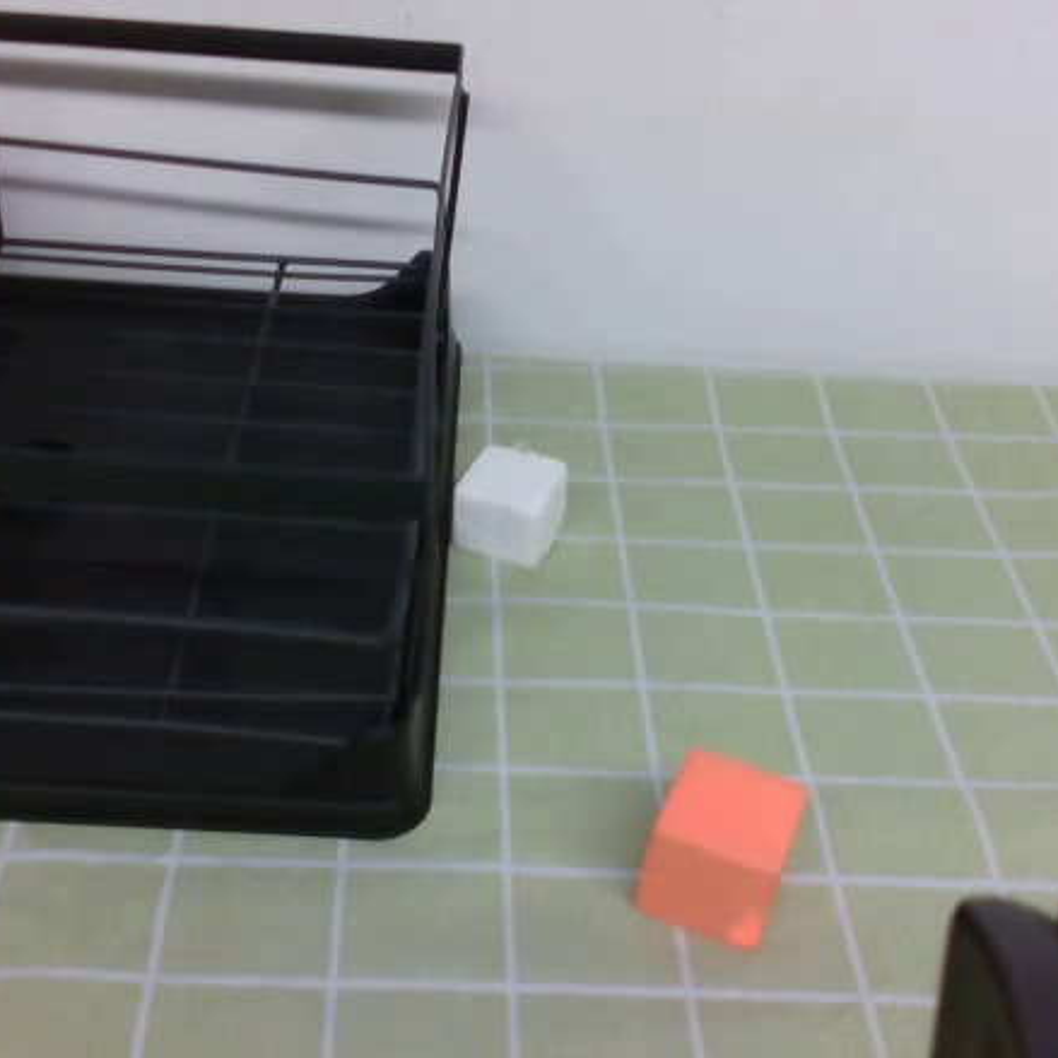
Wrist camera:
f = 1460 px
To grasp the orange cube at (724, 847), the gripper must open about 3.7cm.
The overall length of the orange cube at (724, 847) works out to 5.4cm.
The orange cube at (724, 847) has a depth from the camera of 41.4cm.
